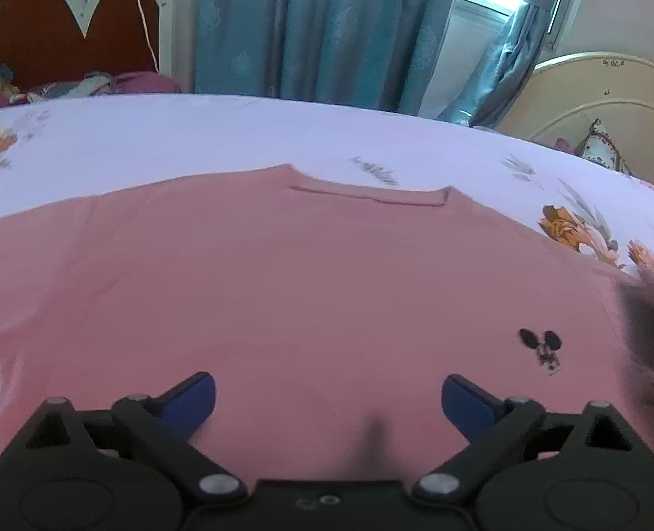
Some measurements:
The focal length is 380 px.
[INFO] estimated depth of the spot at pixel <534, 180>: 42 centimeters.
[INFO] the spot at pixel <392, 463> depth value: 16 centimeters.
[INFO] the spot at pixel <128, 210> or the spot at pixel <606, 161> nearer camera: The spot at pixel <128, 210>.
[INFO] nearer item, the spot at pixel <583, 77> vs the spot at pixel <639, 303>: The spot at pixel <639, 303>.
